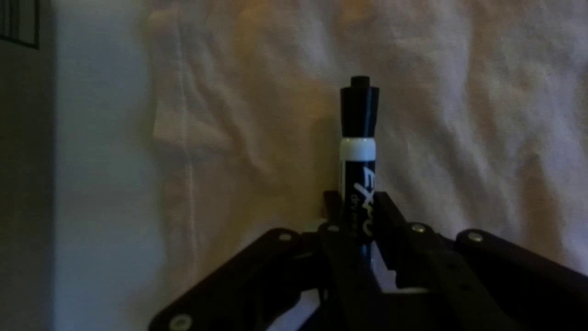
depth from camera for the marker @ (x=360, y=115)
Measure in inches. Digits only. 6.0
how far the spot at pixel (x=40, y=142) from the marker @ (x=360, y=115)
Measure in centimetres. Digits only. 22.8
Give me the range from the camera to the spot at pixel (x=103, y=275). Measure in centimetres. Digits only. 23.8
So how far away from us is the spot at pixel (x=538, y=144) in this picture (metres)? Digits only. 0.149
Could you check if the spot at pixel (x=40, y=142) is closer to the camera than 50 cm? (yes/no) yes
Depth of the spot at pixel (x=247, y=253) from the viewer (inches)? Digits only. 4.4
